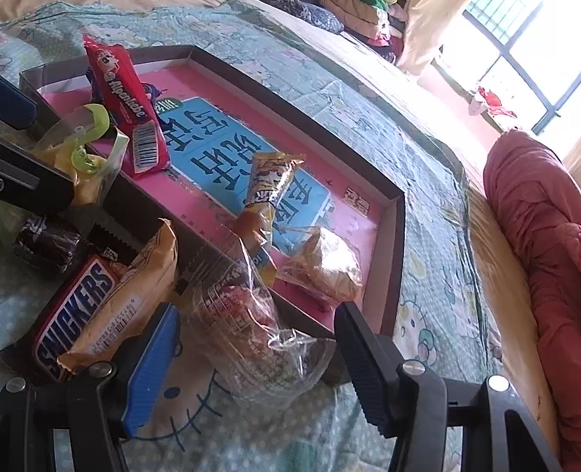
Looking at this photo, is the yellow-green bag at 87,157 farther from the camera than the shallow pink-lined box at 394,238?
No.
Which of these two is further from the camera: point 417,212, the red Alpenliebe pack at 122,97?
Point 417,212.
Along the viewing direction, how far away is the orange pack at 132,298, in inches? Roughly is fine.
4 in.
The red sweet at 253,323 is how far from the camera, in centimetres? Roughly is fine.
11 cm.
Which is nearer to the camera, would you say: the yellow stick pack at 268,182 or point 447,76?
The yellow stick pack at 268,182.
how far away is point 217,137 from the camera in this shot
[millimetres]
251 mm.
